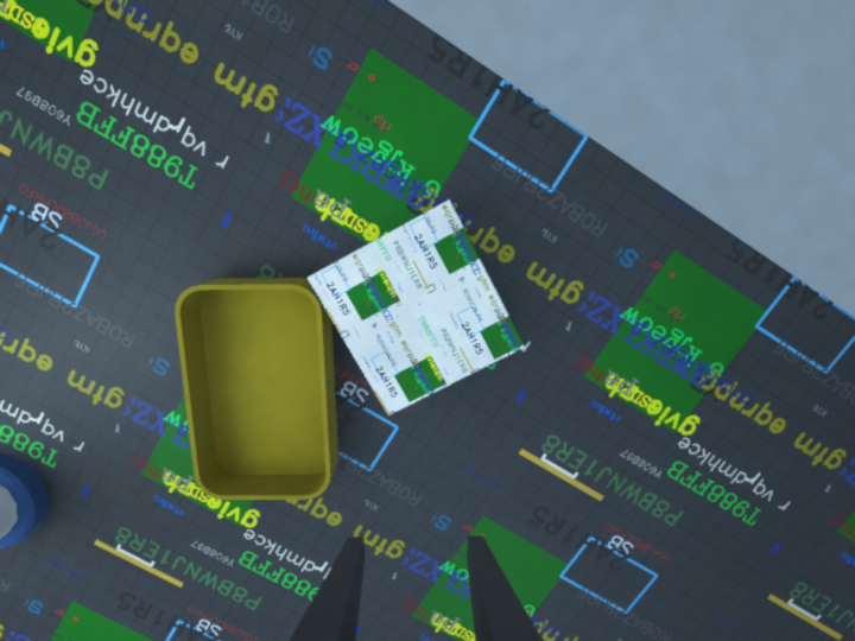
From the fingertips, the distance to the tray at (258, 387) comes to 34.2 centimeters.
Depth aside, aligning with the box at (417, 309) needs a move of 0.1 centimeters to the right and 1.8 centimeters up.
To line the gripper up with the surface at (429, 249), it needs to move 1.1 centimeters to the right.
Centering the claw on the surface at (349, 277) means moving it 5.2 centimeters to the left and 4.4 centimeters up.
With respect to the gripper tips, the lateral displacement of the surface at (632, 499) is 20.5 centimeters to the right.
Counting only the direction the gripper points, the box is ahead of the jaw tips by 26.7 centimeters.
